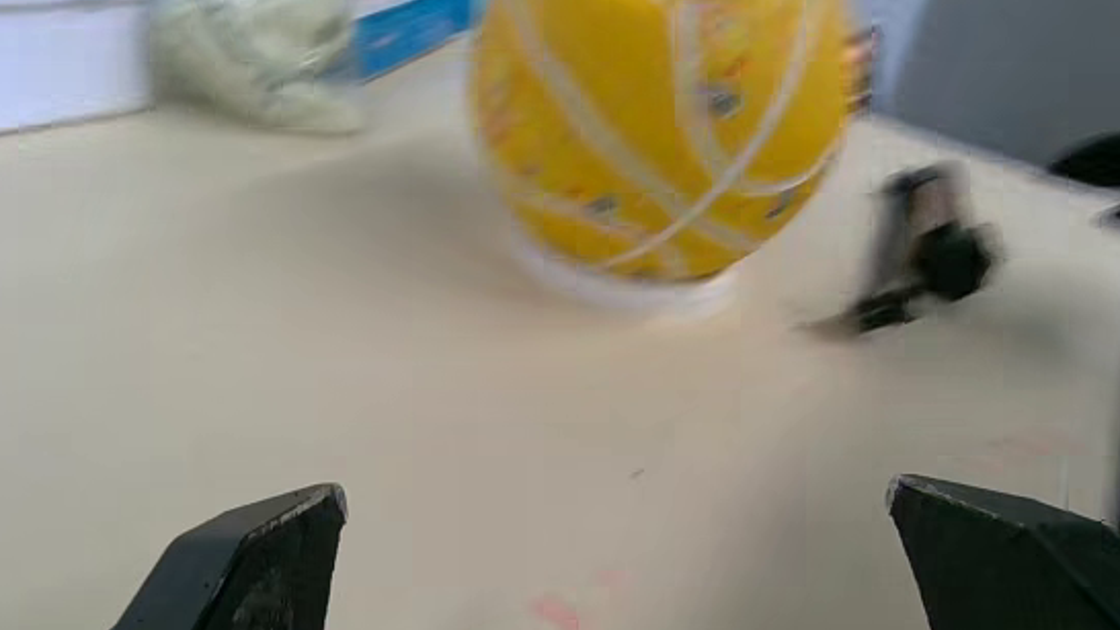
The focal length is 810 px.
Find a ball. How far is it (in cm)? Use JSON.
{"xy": [659, 72], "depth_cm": 28.2}
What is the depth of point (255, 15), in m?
0.464
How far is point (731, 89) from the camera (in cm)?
28.8
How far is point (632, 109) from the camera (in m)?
0.291
